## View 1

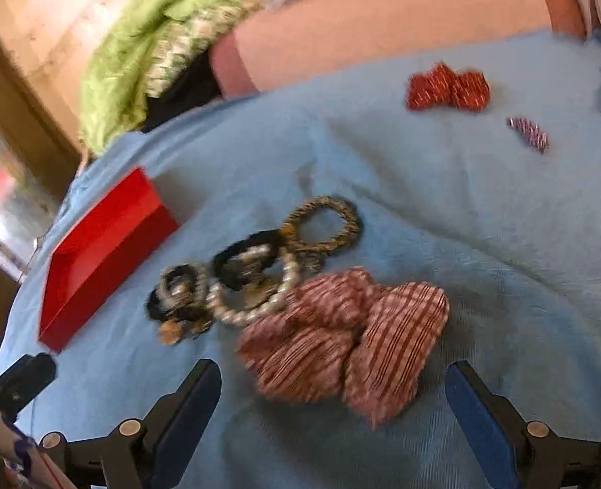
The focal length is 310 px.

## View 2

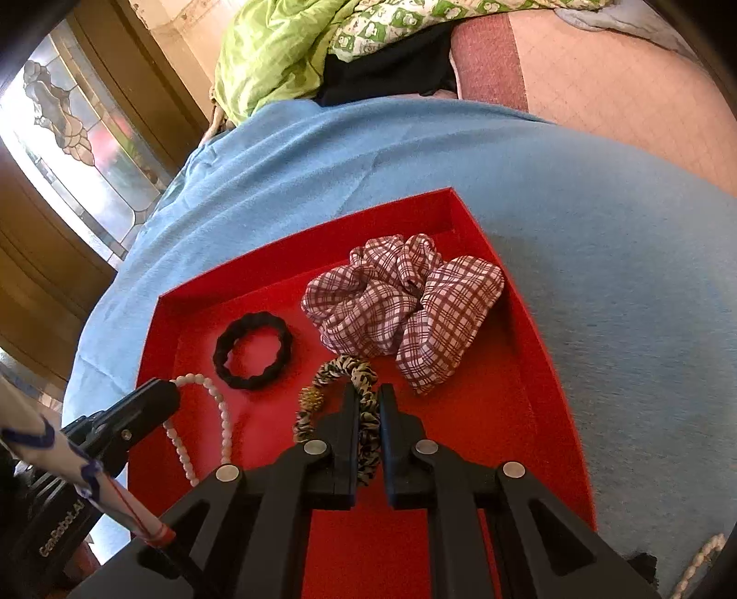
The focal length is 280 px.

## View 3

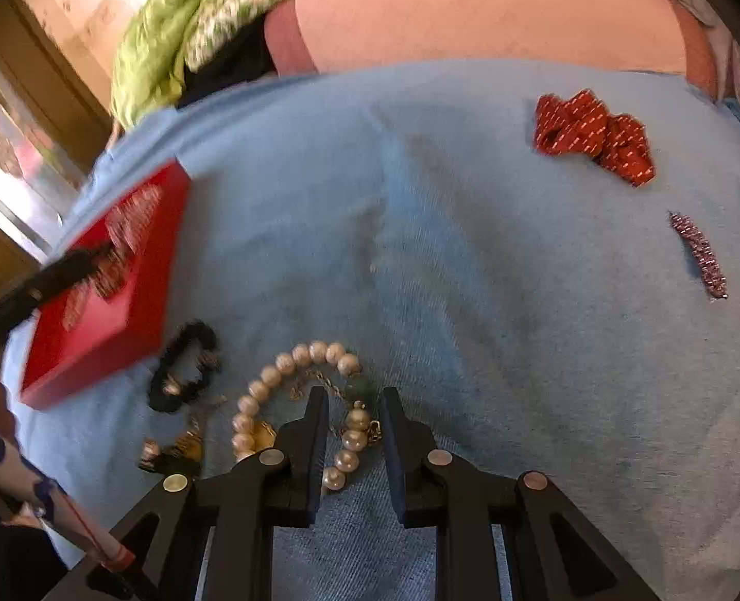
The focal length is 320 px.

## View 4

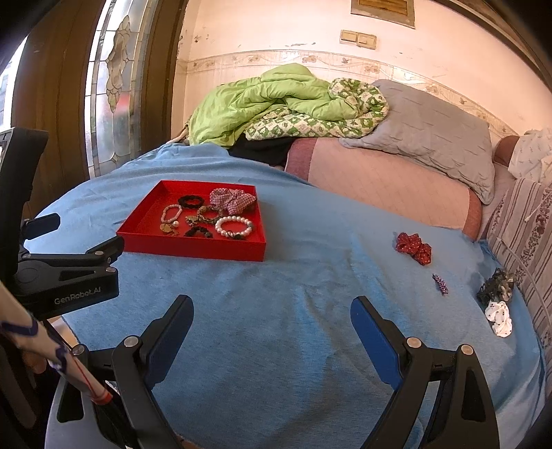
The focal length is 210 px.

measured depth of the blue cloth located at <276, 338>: 211mm.
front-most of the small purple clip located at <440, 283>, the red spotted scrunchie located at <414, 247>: The small purple clip.
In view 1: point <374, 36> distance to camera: 483mm.
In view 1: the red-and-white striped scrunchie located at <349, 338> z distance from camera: 133mm.
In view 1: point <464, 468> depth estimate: 91mm.
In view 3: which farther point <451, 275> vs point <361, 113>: Point <361, 113>.
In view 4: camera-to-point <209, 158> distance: 671mm.
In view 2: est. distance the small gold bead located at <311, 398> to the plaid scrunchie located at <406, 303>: 66mm.
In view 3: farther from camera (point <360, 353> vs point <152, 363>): Point <152, 363>.
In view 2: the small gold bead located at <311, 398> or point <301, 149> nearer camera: The small gold bead located at <311, 398>.
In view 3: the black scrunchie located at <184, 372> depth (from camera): 164mm.
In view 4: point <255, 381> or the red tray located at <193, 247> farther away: The red tray located at <193, 247>.
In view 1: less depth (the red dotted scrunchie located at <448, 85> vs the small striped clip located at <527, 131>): The small striped clip.
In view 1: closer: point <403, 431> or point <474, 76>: Point <403, 431>.
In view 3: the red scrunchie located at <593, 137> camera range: 141mm.
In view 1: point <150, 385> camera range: 197mm.
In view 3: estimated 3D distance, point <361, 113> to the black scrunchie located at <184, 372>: 274mm.
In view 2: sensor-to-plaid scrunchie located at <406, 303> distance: 125mm.
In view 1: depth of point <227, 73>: 615mm.
